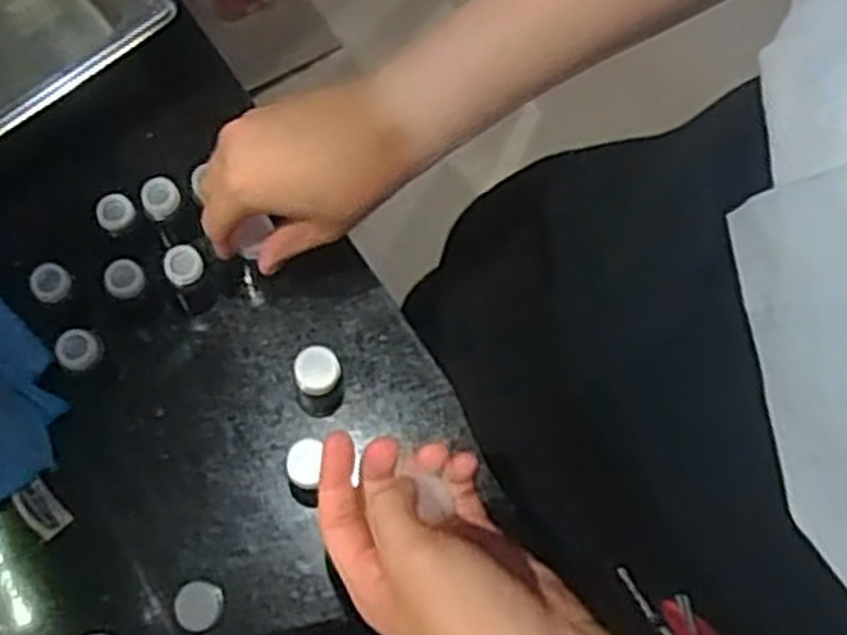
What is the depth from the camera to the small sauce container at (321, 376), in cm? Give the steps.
Edges: (318, 345), (318, 417)
Real size parallel to the image plane ≈ 4.2 cm
Size in pixels = 417 - 345 = 72 px
Focal length ≈ 930 px
Depth = focal length · real size / size in pixels = 930 · 4.2 / 72 = 54.2 cm
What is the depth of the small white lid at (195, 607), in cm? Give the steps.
Edges: (198, 580), (198, 633)
Real size parallel to the image plane ≈ 3.0 cm
Size in pixels = 633 - 580 = 53 px
Depth = focal length · real size / size in pixels = 930 · 3.0 / 53 = 52.6 cm
